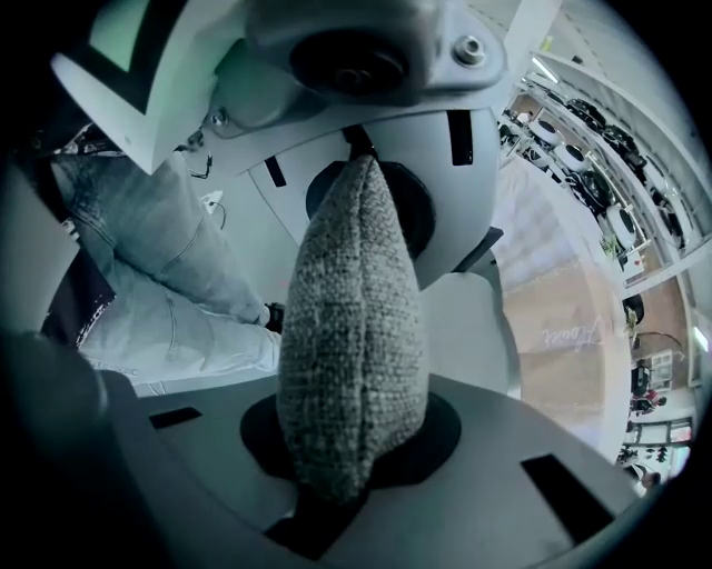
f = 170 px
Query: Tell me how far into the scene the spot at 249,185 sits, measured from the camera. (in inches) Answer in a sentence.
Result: From where the picture was taken, the spot at 249,185 is about 41.5 in away.
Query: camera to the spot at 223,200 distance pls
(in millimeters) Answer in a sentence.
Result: Seen from the camera, the spot at 223,200 lies at a depth of 1006 mm.
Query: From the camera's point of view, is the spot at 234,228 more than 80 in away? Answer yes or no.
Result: no
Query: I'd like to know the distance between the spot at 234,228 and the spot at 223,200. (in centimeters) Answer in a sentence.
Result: distance from the spot at 234,228 to the spot at 223,200 is roughly 32.8 cm
